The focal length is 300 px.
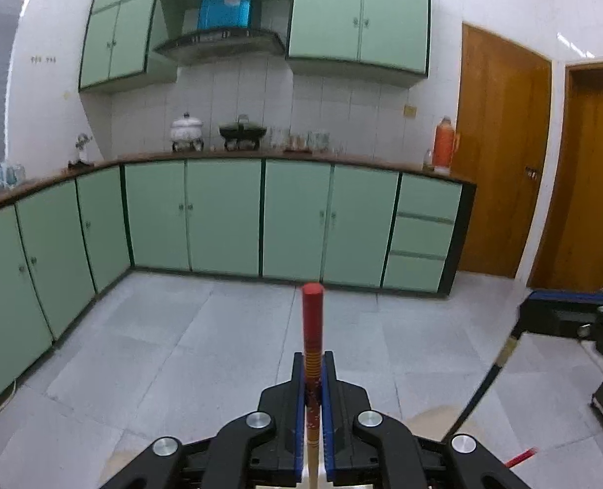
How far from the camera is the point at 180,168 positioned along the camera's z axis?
1.616 meters

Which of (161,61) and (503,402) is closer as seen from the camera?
(503,402)

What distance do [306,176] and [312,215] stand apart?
0.215 metres

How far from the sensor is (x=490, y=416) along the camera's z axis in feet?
2.908

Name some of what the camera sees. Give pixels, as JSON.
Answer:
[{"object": "red-topped chopstick", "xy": [313, 337]}]

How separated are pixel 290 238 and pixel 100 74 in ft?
5.882

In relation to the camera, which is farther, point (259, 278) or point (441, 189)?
point (259, 278)

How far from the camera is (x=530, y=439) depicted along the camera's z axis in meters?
0.740

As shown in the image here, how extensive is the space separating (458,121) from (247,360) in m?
2.060

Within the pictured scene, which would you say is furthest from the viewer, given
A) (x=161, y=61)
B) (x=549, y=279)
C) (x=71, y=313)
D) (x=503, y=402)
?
(x=549, y=279)

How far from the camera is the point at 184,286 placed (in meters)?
1.739

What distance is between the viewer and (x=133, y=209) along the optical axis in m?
1.724

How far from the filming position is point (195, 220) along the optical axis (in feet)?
5.646

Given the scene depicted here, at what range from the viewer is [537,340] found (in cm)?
136.5

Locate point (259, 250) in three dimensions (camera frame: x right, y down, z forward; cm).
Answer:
(-24.2, 3.4, 175.4)

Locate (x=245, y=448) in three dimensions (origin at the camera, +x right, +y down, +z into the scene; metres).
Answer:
(-0.016, 0.054, 0.066)

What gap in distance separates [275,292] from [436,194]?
42.59 inches

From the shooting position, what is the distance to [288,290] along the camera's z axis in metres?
1.790
